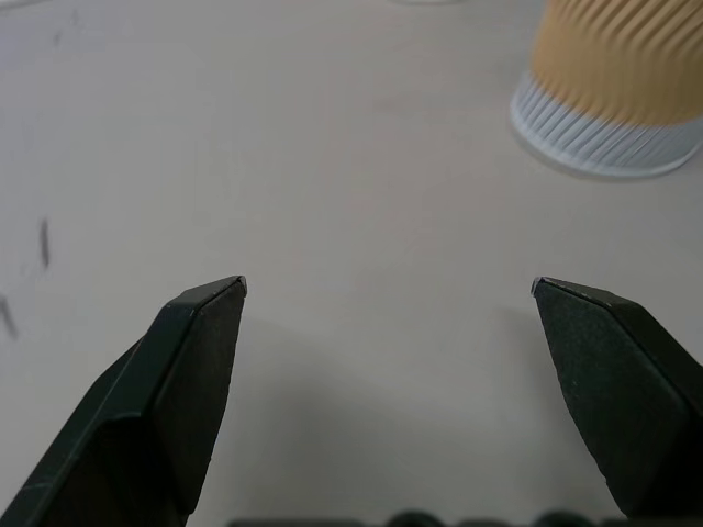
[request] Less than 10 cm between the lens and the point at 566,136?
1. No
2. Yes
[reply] 1.
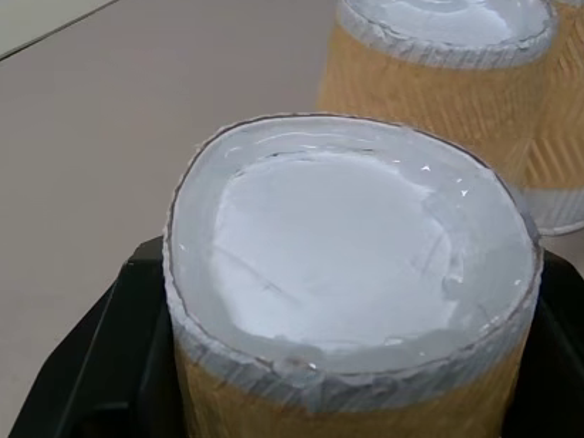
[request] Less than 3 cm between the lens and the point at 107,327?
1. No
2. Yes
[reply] 1.
